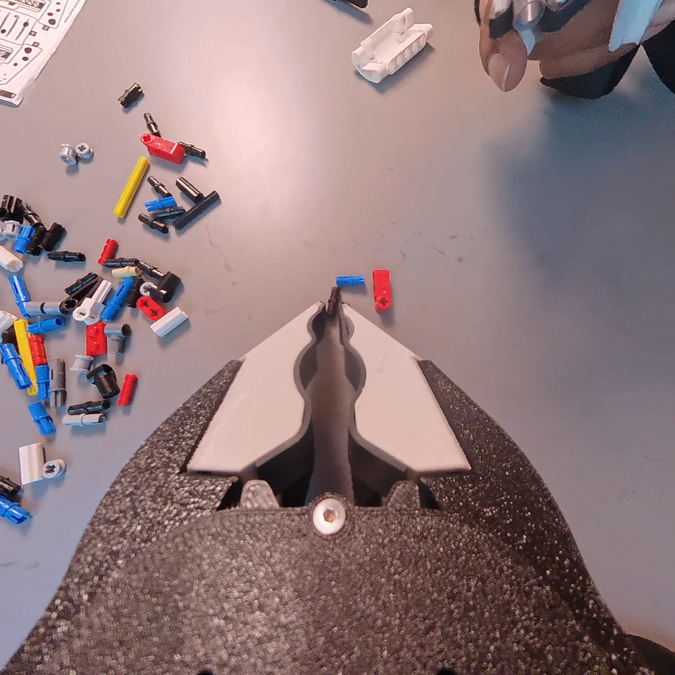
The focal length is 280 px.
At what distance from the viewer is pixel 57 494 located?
13.0 cm

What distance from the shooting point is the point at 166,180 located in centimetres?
16.8

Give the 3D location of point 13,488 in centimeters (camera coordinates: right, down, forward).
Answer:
(-14.4, 6.7, 12.6)

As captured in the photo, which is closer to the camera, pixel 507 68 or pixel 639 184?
pixel 507 68

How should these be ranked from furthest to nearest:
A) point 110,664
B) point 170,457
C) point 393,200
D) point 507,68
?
point 393,200, point 507,68, point 170,457, point 110,664

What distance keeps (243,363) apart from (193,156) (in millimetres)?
152

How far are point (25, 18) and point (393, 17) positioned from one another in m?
0.243

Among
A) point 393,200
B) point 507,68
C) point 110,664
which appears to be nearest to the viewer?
point 110,664

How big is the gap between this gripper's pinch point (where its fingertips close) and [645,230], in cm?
19.5

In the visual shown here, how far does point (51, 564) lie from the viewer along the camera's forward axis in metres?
0.124

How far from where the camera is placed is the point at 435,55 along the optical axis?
0.197m

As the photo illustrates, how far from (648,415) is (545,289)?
0.268 ft

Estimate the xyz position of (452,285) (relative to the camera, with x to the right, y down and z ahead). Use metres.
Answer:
(0.065, -0.030, 0.161)

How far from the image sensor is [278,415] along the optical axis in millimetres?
77

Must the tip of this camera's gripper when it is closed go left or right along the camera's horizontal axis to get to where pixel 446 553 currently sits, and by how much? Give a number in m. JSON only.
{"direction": "right", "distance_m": 0.018}

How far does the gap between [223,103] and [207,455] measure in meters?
0.215

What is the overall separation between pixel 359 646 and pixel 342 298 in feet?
0.440

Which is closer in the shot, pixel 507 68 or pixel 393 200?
pixel 507 68

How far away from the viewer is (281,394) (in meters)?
0.083

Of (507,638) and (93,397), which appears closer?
(507,638)

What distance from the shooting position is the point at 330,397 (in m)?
0.145

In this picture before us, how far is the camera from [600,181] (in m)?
0.179

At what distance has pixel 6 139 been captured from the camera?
0.555ft

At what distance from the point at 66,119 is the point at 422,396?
0.855ft

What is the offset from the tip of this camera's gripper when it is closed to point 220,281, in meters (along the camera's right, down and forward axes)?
(-0.064, -0.016, 0.003)

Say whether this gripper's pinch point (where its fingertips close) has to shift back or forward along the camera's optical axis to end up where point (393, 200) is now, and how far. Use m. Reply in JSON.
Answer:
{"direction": "forward", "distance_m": 0.018}

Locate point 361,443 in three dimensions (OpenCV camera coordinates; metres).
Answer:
(0.006, 0.027, 0.071)
